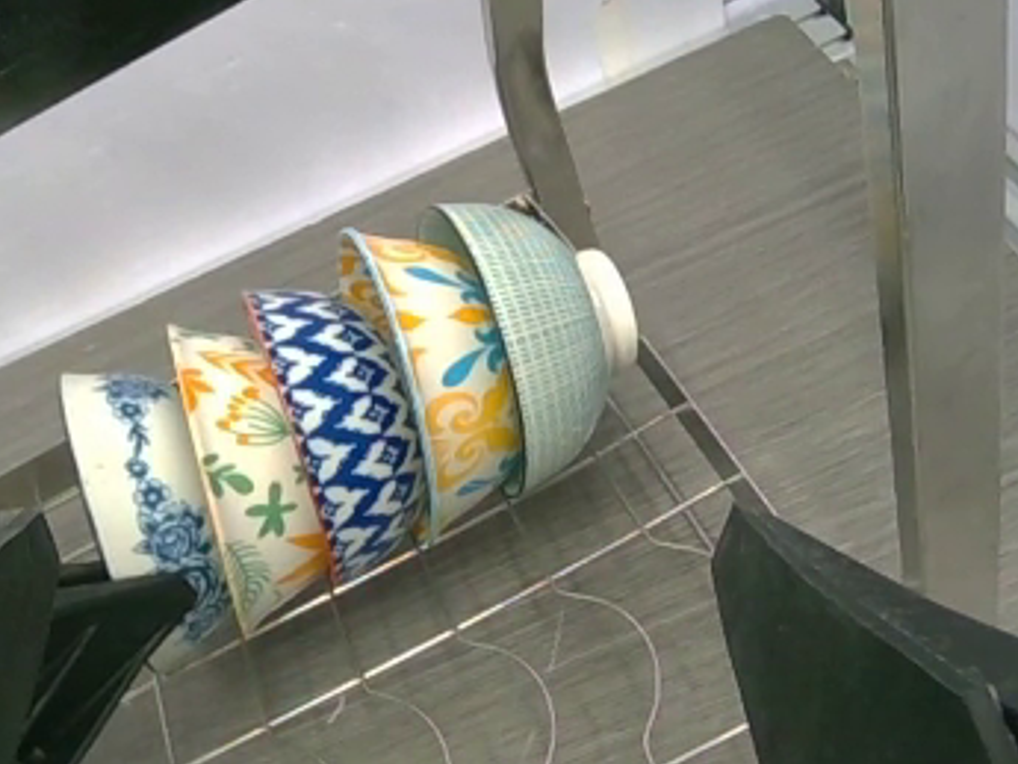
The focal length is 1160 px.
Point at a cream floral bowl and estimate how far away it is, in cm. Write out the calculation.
Pixel: (258, 502)
Edge pixels: (216, 337), (286, 599)
Size in the image = sqrt((286 - 216)**2 + (599 - 337)**2) = 271 px
True size ~ 9.5 cm
Distance from the camera = focal length * true size / size in the image = 1160 * 9.5 / 271 = 40.7 cm
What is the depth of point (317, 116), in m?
0.657
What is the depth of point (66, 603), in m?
0.367
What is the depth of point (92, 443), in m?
0.395
